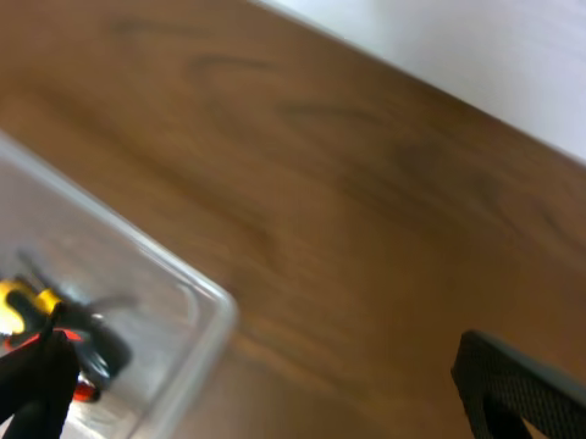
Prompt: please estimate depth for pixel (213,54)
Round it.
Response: 41 cm.

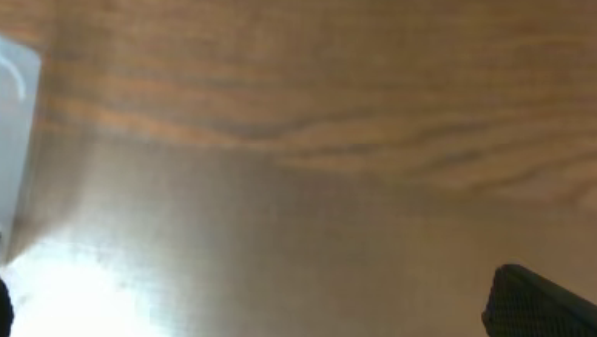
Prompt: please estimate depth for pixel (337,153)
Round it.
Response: 37 cm.

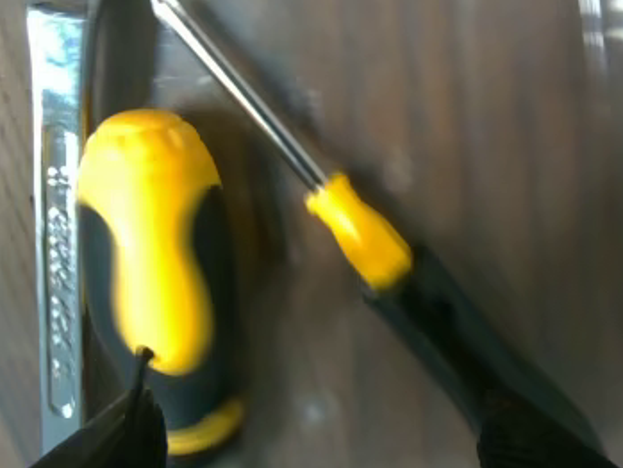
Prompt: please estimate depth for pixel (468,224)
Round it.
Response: 14 cm.

